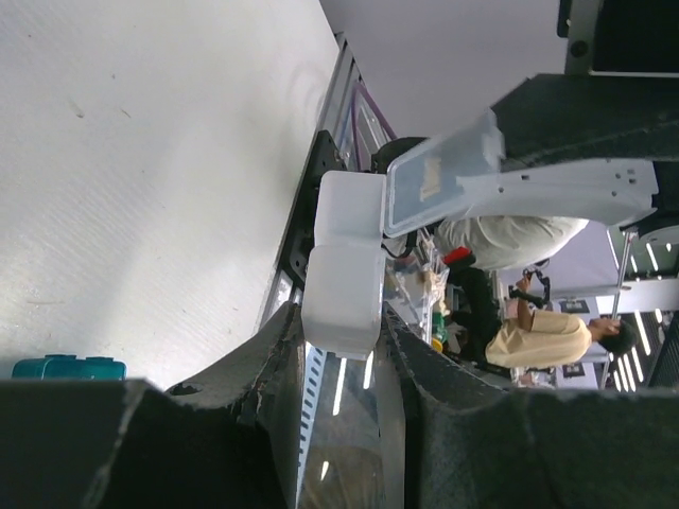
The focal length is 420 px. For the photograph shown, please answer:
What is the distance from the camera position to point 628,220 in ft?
1.282

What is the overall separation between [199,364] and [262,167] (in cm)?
17.8

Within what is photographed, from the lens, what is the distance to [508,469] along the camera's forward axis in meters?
0.035

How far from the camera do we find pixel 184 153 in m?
0.279

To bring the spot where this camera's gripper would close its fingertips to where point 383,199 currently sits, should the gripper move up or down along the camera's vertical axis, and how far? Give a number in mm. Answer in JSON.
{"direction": "up", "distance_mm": 38}

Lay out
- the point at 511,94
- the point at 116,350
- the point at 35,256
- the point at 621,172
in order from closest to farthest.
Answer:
the point at 511,94 → the point at 35,256 → the point at 116,350 → the point at 621,172

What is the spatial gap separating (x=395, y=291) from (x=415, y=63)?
1.167ft

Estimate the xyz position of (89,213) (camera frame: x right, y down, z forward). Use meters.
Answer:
(-0.129, -0.023, 0.213)

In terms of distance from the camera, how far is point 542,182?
384 mm

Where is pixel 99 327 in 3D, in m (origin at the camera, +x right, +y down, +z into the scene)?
(-0.123, 0.035, 0.210)

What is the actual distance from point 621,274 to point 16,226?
384.6 centimetres

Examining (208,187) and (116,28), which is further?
(208,187)

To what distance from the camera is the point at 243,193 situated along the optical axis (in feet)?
1.102

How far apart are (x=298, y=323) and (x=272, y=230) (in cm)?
26.0

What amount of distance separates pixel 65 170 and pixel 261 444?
0.200 metres

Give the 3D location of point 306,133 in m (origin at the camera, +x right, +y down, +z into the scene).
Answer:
(-0.037, -0.136, 0.451)

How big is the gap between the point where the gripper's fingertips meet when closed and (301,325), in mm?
33

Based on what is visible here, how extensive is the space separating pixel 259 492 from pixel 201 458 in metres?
0.031

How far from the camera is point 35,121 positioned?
0.632ft

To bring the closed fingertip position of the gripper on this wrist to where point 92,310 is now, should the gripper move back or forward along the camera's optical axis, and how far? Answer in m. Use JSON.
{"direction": "forward", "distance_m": 0.059}

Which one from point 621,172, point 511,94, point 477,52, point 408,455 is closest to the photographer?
point 408,455

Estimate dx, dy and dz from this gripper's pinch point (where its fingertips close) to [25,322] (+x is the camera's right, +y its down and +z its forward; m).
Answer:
(-0.137, 0.010, 0.030)

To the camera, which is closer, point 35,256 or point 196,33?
point 35,256

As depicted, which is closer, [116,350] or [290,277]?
[116,350]

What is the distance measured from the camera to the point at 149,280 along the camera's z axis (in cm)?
24.2

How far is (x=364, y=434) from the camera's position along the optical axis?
1.692 feet

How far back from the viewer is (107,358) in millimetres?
192
